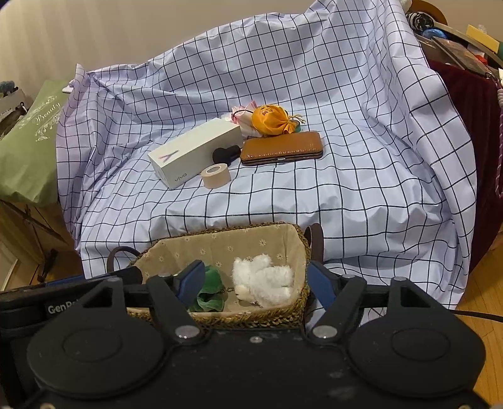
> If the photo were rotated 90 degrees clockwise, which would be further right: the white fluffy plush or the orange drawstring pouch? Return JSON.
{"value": "the orange drawstring pouch"}
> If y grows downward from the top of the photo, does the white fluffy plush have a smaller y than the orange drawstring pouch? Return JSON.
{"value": "no"}
